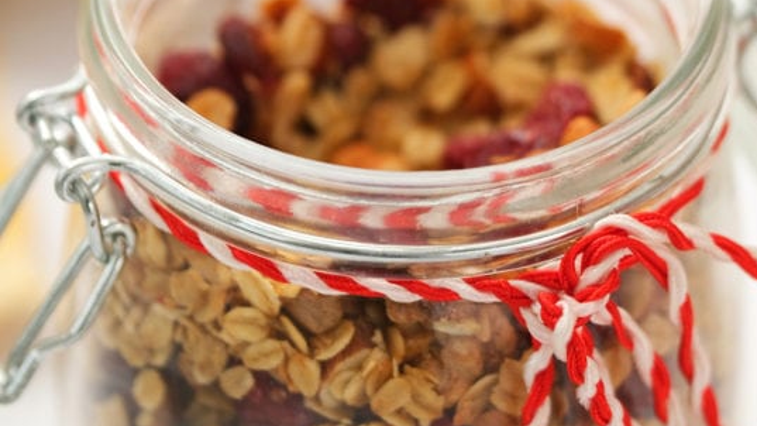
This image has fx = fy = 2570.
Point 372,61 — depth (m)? Looks like 0.398 metres.
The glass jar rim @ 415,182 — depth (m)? Looks like 0.320 metres.
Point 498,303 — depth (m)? Looks like 0.330 metres.
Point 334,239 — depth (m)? Looks like 0.325 metres.
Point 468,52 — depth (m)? Looks like 0.398 metres.
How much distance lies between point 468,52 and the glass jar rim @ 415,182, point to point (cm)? About 8.0 centimetres, straight-line.
